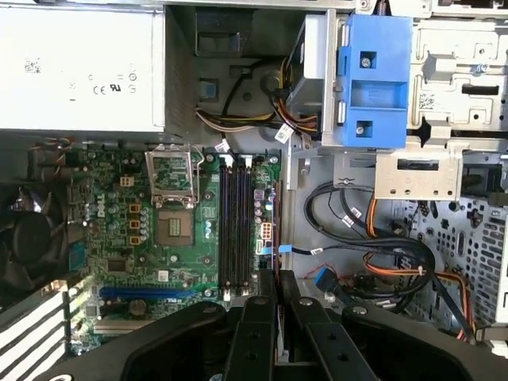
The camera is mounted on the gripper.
What is the maximum extent of the blue drive bracket?
a: 82 millimeters
b: 149 millimeters
c: 273 millimeters
a: 82 millimeters
The blue drive bracket: how wide?
a: 44 millimeters
b: 30 millimeters
c: 21 millimeters
a: 44 millimeters
Estimate how far from the lens the blue drive bracket is.
a: 138 millimeters
b: 285 millimeters
c: 198 millimeters
c: 198 millimeters
